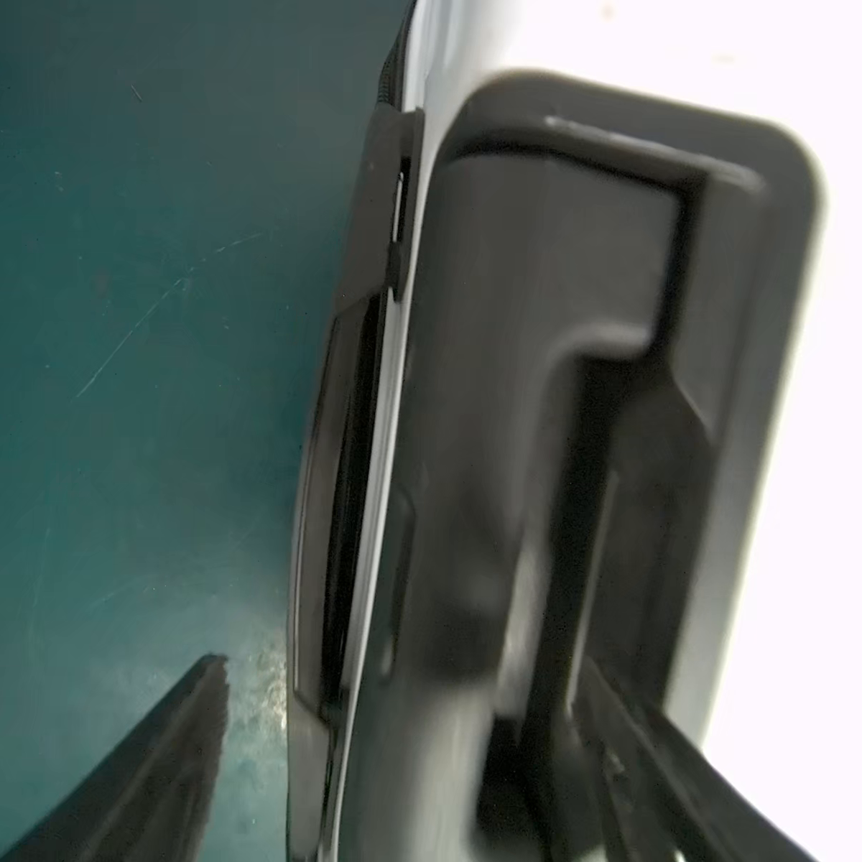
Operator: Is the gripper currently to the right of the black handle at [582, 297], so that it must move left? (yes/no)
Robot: No.
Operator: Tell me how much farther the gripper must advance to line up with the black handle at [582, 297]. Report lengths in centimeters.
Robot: 2.2 cm.
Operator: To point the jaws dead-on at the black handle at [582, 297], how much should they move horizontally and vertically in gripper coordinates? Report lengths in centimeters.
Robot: 3.0 cm right, then 6.8 cm up.
